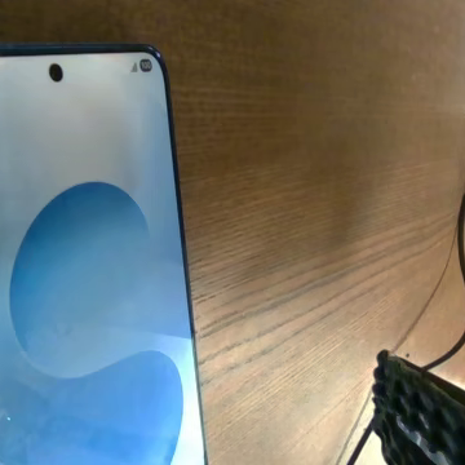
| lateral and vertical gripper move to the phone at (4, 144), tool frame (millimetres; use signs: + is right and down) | (-34, -52) |
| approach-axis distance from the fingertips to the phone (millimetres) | 12 |
